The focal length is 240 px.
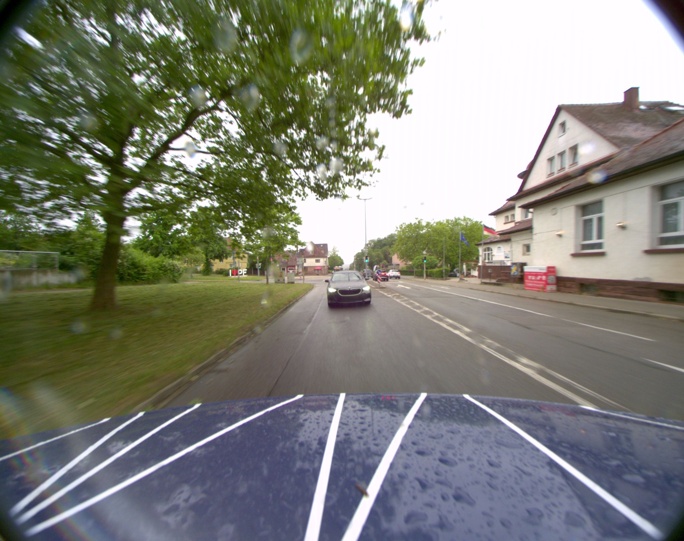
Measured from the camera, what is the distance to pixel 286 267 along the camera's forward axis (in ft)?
231

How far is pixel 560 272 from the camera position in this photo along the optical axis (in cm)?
1315

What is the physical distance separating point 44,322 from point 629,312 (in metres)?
17.4

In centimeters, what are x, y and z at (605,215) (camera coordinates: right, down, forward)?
(1171, -258, 1074)

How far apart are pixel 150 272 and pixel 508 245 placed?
34.2 metres

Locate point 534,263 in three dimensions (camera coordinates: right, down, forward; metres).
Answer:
(12.28, -0.61, 15.43)

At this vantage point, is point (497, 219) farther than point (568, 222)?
Yes

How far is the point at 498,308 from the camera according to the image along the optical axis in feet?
29.4

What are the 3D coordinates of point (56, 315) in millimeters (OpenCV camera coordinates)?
(-8381, 1221, 7010)

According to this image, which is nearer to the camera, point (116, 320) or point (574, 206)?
point (116, 320)

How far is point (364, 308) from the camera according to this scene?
10.0m

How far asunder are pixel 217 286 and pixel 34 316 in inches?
458

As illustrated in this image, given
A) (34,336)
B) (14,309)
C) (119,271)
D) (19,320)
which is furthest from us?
(119,271)

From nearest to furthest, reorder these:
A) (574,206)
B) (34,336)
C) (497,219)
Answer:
(34,336) < (574,206) < (497,219)

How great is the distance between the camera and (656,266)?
9.01 metres

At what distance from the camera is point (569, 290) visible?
497 inches

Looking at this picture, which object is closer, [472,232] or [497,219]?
[497,219]

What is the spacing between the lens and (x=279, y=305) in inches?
418

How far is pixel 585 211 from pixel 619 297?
4.57m

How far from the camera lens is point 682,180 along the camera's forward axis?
8.22 metres

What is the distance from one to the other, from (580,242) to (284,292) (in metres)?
17.1

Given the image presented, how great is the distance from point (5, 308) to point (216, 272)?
61242mm

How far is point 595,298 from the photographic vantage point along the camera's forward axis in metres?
11.0
